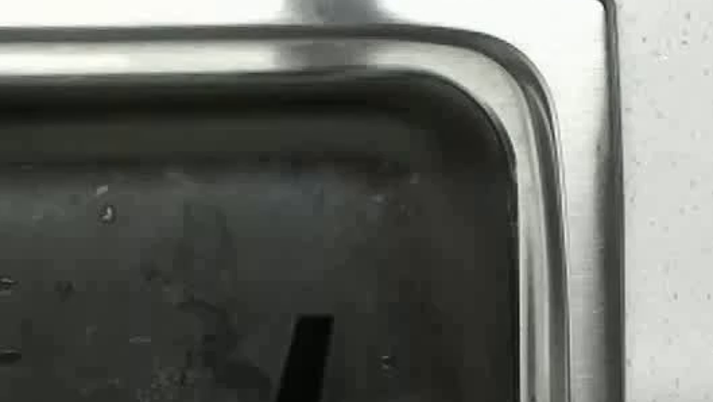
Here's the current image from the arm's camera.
What's the distance to the surface at (258,196) from the camera position (centimeters)? ~54.1 cm.
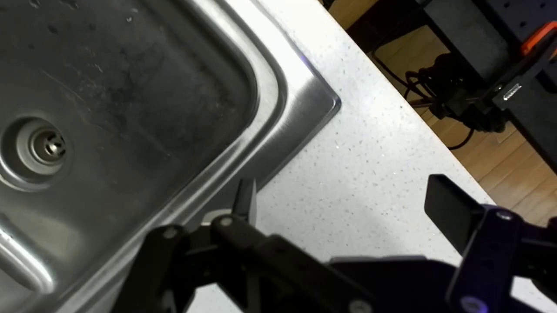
What's the distance to the surface at (261,175) from the camera position (centimeters)? ~30.6 cm.
